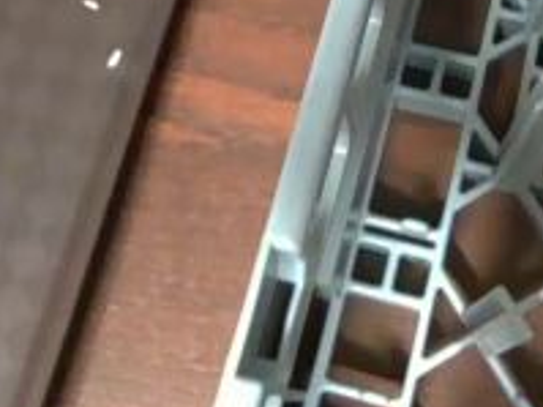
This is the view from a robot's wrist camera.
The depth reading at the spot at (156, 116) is 12.6 inches.
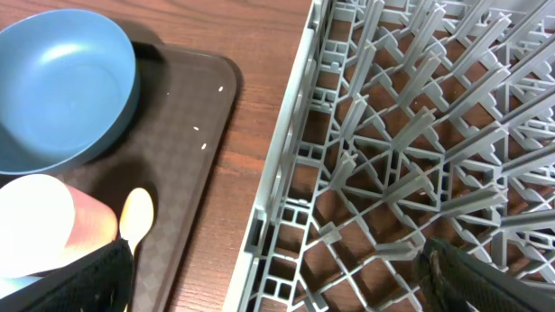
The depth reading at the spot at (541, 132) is 11.7 inches.
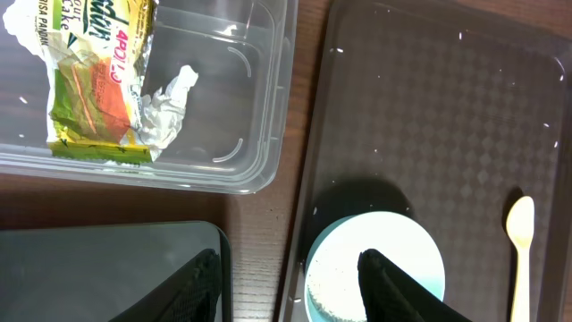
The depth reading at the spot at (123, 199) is 9.5 inches.
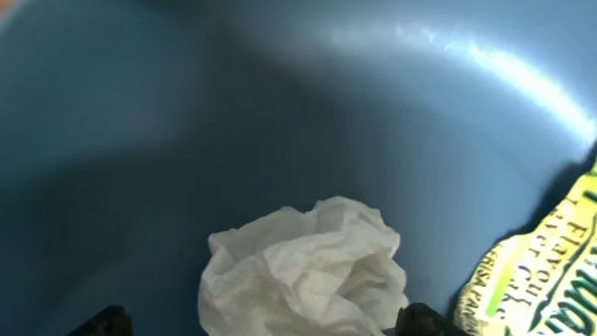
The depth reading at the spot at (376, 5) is 4.7 inches.
